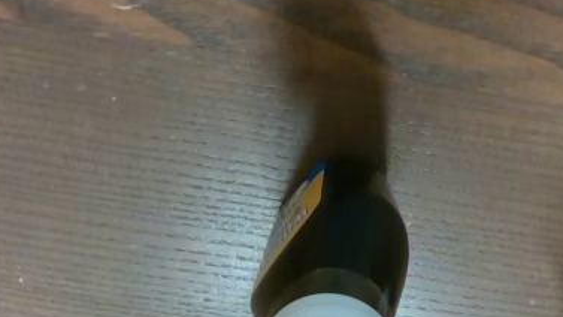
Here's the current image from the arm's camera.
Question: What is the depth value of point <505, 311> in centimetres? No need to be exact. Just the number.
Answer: 19

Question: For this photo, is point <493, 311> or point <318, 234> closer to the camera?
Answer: point <318, 234>

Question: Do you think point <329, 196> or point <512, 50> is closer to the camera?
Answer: point <329, 196>

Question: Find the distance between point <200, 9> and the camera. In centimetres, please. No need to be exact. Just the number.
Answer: 18

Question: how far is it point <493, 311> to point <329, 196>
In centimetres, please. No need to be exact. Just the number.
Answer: 10

